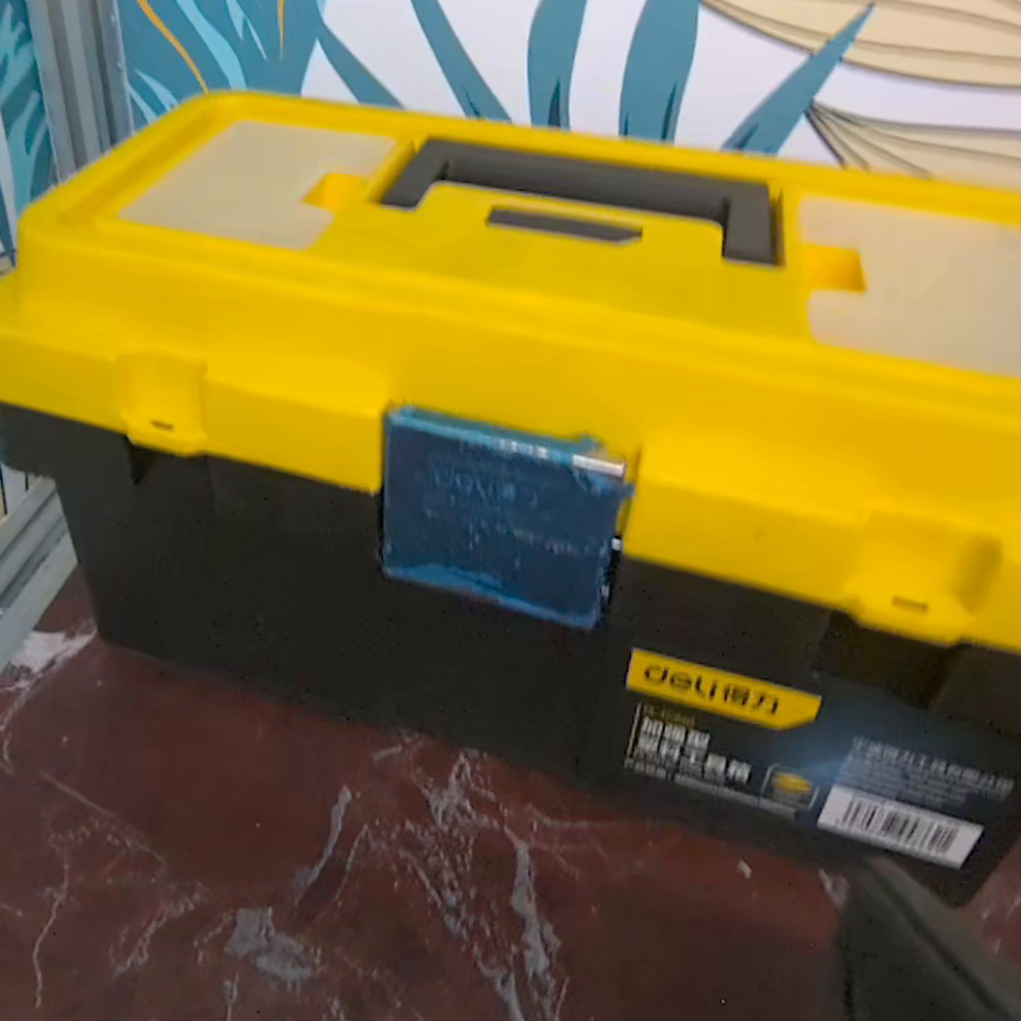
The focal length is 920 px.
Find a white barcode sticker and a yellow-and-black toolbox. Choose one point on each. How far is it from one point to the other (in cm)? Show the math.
White barcode sticker: pixel (886, 821), depth ≈ 28.2 cm
Yellow-and-black toolbox: pixel (713, 480), depth ≈ 22.9 cm
Gap in the image plane ≈ 12.7 cm
Depth gap = 28.2 − 22.9 = 5.3 cm
Total distance = √(gap in the image plane² + depth gap²) = √(12.7² + 5.3²) = 13.8 cm
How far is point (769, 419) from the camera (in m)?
0.226
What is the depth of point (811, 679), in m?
0.263
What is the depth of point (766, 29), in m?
0.417
